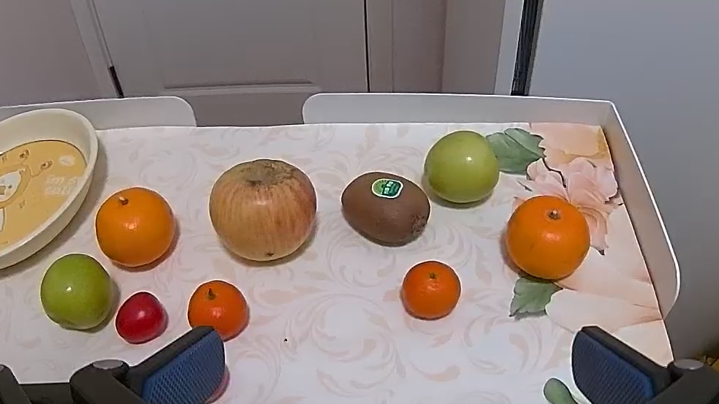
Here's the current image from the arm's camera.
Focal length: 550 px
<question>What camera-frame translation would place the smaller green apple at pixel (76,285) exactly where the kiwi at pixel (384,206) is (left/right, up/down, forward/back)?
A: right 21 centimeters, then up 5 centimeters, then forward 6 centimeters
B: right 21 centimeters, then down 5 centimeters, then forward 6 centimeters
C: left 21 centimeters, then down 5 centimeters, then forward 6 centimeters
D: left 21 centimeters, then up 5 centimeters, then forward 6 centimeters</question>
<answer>A</answer>
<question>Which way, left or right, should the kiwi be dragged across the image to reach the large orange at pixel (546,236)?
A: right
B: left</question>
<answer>A</answer>
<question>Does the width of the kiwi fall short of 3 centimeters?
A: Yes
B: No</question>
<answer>B</answer>
